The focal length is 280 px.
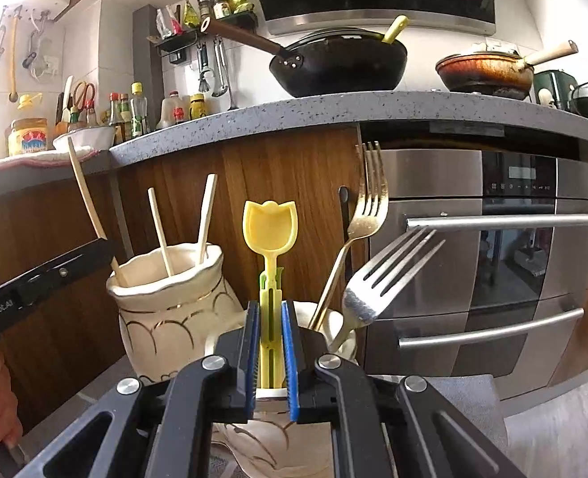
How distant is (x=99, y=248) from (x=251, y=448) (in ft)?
0.484

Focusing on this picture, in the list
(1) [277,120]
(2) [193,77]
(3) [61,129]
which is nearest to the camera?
(1) [277,120]

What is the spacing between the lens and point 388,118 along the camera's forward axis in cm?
33.6

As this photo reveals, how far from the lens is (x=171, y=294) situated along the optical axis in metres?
0.135

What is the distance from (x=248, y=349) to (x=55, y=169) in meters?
0.442

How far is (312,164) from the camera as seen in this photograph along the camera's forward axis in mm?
402

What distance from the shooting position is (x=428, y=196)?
385 millimetres

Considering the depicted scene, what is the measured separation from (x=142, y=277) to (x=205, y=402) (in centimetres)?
14.7

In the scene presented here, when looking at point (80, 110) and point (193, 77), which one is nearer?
point (80, 110)

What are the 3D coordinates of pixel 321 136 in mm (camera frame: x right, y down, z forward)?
(43, -151, 387)

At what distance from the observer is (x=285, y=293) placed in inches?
18.74

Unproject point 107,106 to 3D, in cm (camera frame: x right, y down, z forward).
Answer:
(-64.4, -47.7, 72.0)

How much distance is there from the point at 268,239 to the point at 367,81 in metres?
0.556

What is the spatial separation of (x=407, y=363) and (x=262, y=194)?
426 mm

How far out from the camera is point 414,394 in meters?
0.063

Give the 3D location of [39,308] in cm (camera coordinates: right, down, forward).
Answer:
(-38.9, 10.7, 27.6)

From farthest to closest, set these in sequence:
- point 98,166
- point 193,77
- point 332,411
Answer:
1. point 193,77
2. point 98,166
3. point 332,411

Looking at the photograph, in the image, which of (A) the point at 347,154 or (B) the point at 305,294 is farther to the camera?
(B) the point at 305,294

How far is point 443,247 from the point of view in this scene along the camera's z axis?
40.1 cm

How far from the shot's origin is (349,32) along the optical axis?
44.4cm

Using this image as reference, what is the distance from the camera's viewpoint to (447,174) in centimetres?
36.8

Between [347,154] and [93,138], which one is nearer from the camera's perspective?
[347,154]

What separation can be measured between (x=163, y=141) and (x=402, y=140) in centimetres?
38.3
